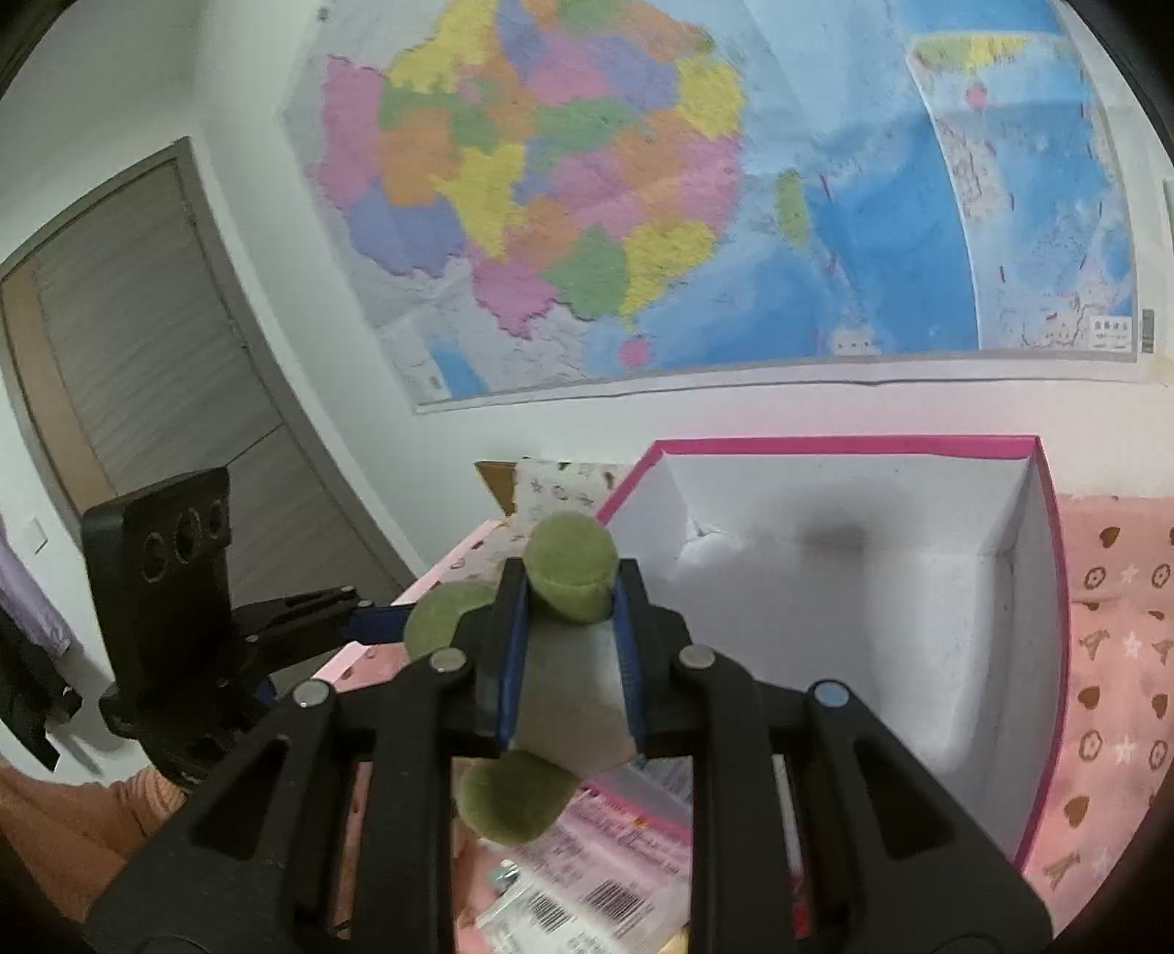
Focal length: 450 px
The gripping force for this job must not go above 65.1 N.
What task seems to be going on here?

Moving a soft toy with a gripper

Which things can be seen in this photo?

There is a black gripper, a green and white soft item, a pink-edged white box, packets with barcodes, a patterned pink cloth, a wall map, a door and an orange sleeve.

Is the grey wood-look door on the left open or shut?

The door appears to be shut.

Work out whether the wall map at pixel (660, 183) or the green limb at pixel (573, 565) is the more distant one. Answer in a sentence.

The wall map is further away.

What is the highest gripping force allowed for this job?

The highest gripping force allowed is 65.1 N.

Judging by the image, how wide do you think the green limb at pixel (573, 565) is, in centimeters? Answer in a sentence.

I'd estimate 2.5 cm.

How much distance lies between the pink box at pixel (843, 444) and the wall map at pixel (660, 183), point to point, in centimeters? Tell me briefly.

Straight line: 21.3 cm.

